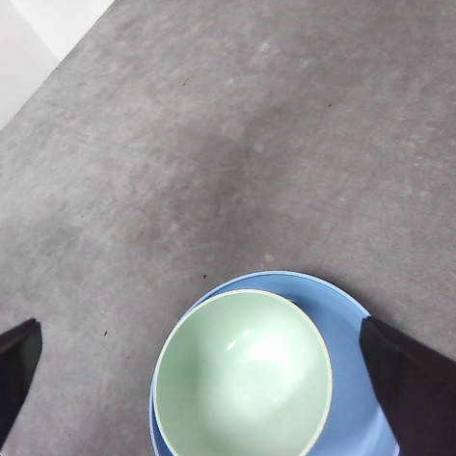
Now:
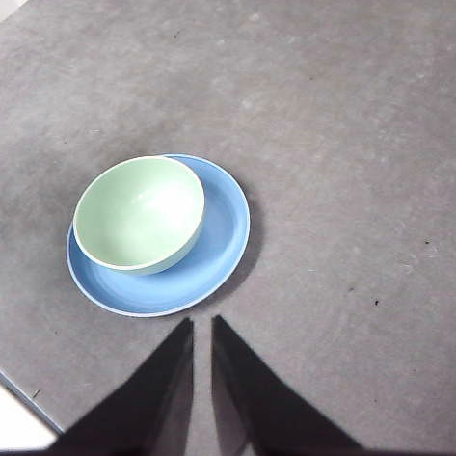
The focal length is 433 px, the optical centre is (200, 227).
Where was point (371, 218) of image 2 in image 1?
[413, 273]
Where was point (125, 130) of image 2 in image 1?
[137, 195]
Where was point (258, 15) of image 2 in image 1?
[268, 44]
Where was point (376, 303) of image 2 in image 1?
hidden
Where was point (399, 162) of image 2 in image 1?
[444, 194]
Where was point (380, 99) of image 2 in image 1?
[413, 117]
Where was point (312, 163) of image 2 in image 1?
[336, 208]
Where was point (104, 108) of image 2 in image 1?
[117, 173]
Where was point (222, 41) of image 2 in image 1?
[231, 81]
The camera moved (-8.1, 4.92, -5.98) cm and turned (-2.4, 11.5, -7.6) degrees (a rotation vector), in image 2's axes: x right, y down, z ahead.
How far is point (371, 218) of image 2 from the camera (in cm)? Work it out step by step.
Same point in image 1: (413, 273)
Lens distortion: small
With the camera's turn undone = (413, 273) rotated by (2.4, -11.5, 7.6) degrees = (307, 272)
Disparity in x = 307 − 371 = -64 px
Pixels from centre = 307 − 200 = 107 px
Depth = (focal length × move right − pixels from centre × move ahead) / disparity = (433 × (-8.1) − 107 × (-5.98)) / (-64) = (-3507.3 − (-639.86)) / (-64) = -2867.44 / (-64) = 44.8 cm
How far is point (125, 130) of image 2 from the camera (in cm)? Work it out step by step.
Same point in image 1: (137, 195)
Lens distortion: small
With the camera's turn undone = (137, 195) rotated by (2.4, -11.5, 7.6) degrees = (50, 160)
Disparity in x = 50 − 125 = -75 px
Pixels from centre = 50 − 200 = -150 px
Depth = (focal length × move right − pixels from centre × move ahead) / disparity = (433 × (-8.1) − (-150) × (-5.98)) / (-75) = (-3507.3 − 897) / (-75) = -4404.3 / (-75) = 58.7 cm
